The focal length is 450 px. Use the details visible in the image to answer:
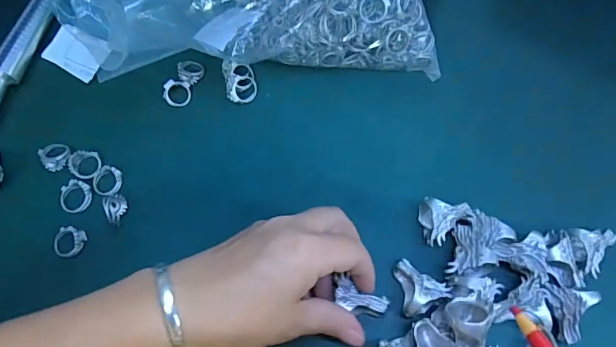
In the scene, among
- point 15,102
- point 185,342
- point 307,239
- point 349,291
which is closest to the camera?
point 185,342

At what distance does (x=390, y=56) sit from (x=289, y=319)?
8.61 inches

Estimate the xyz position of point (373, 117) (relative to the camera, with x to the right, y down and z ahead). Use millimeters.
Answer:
(52, -45, 364)

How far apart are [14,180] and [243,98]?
7.22 inches

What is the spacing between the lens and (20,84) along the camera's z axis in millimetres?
372

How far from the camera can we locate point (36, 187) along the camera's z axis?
340 mm

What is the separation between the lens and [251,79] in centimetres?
37.1

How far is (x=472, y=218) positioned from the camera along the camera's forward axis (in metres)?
0.319

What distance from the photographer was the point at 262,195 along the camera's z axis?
33.9 centimetres

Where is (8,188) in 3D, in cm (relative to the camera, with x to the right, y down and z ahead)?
(-22.5, 1.1, 34.2)

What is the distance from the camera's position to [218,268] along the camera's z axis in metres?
0.240

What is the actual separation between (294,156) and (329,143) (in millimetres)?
30

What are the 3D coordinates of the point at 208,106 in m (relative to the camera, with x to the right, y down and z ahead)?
(-0.080, -0.054, 0.367)

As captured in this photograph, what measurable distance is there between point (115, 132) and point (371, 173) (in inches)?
8.02

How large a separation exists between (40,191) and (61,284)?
0.072 metres

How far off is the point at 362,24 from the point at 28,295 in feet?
1.008

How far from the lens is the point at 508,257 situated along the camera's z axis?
305 millimetres

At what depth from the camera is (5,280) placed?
323 mm

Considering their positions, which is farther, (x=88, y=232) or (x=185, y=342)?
(x=88, y=232)

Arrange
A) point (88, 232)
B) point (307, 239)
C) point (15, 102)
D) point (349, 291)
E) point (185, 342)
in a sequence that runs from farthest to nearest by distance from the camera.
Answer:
point (15, 102) → point (88, 232) → point (349, 291) → point (307, 239) → point (185, 342)

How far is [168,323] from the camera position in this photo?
224mm

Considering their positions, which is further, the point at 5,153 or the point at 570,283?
the point at 5,153
